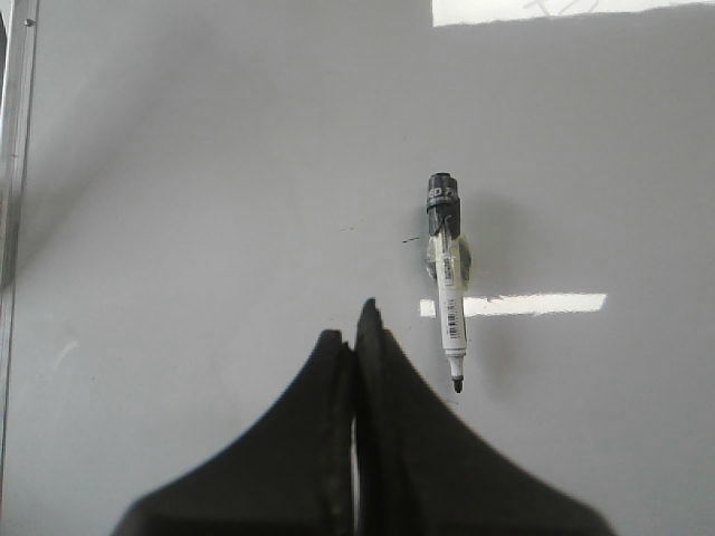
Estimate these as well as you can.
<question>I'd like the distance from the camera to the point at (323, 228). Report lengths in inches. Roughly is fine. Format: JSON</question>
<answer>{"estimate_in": 15}</answer>
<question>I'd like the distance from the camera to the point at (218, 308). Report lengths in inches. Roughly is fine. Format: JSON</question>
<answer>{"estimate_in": 15}</answer>
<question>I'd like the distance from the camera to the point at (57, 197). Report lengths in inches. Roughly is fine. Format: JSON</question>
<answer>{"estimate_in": 15}</answer>
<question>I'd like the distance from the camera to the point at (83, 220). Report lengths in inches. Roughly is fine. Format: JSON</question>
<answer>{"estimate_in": 15}</answer>
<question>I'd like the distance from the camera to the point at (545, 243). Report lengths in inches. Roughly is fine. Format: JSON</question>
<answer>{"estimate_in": 14}</answer>
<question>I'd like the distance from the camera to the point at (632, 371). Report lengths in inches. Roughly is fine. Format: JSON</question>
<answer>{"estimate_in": 14}</answer>
